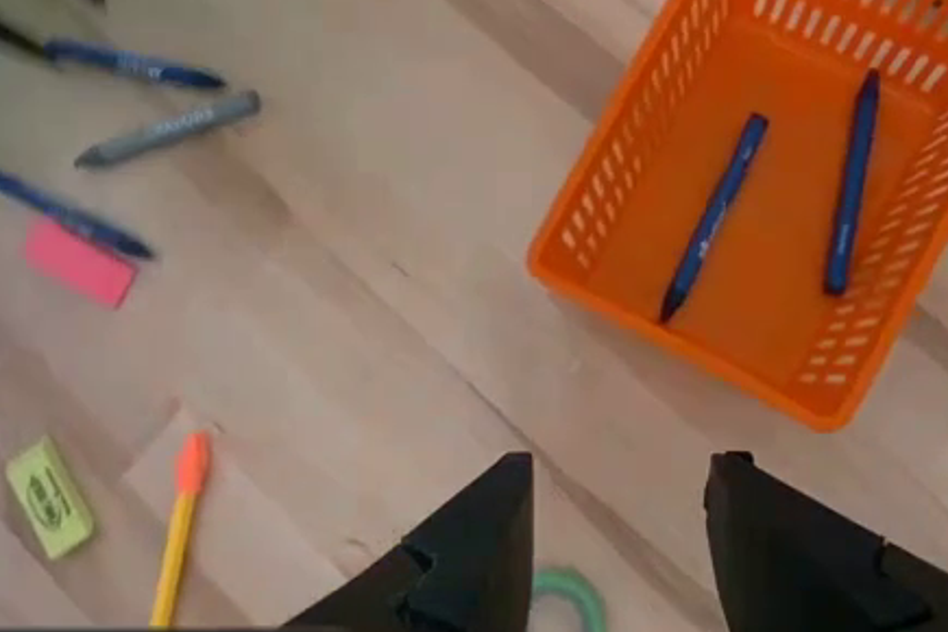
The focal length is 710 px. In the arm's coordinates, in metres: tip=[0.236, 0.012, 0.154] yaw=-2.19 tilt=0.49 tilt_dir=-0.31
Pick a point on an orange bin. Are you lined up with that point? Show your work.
Orange bin: at (807, 181)
Going straight down, the gripper lands at: (657, 452)
Error right in the image ≈ 0.059 m
Error up in the image ≈ 0.105 m
Image right, in the arm's axes = (cos(yaw), sin(yaw)) = (cos(-2.19), sin(-2.19)) = (-0.580, -0.814)
Image up, in the arm's axes = (-sin(yaw), cos(yaw)) = (0.814, -0.580)
Move = error right × image right + error up × image up = 0.059 × (-0.580, -0.814) + 0.105 × (0.814, -0.580) = (0.051, -0.109) m
New position = tip + move = (0.236, 0.012) + (0.051, -0.109) = (0.287, -0.097) m
Distance to move = √(0.051² + (-0.109)²) = 0.120 m
Lined up (within 0.02 m)? 0.120 ≥ 0.02, so no
